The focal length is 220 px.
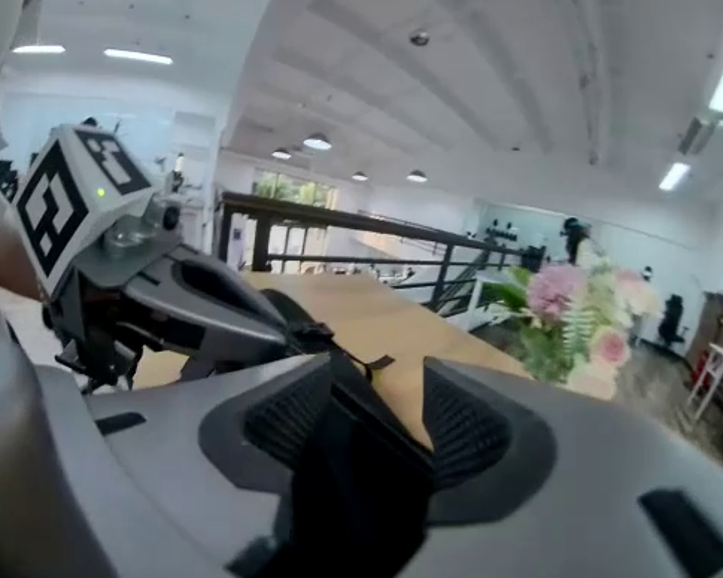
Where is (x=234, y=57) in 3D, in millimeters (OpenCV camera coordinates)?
(-2474, -4111, 2510)

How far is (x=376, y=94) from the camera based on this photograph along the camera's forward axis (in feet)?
11.30

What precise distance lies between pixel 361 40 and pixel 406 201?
4.18 meters

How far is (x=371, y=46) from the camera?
7.082 ft

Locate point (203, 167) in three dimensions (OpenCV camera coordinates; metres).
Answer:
(-3.392, -2.407, 3.769)

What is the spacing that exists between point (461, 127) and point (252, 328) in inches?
226.36

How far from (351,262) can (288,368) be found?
111.9 centimetres

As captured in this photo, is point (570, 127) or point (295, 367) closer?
point (295, 367)

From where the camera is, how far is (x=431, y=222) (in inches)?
224.32

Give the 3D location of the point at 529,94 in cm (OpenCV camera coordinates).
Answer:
(266.9, -295.5, 215.7)

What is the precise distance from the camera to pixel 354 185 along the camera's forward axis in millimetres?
6057

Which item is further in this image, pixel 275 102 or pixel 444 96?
pixel 275 102

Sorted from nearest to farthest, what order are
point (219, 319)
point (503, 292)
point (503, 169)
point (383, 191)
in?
point (219, 319)
point (503, 292)
point (503, 169)
point (383, 191)

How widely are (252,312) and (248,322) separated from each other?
0.079 ft

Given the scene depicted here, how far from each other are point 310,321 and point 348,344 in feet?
0.64

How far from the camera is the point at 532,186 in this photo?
13.493 ft

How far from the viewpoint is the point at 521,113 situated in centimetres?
275.1

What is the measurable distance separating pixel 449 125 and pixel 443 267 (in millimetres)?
4383

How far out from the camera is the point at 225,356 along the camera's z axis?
4.89 inches

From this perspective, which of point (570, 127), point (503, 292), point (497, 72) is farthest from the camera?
point (570, 127)

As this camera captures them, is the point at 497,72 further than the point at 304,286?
Yes

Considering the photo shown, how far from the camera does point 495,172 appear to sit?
14.977 feet

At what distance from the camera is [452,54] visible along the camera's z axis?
194.8 cm
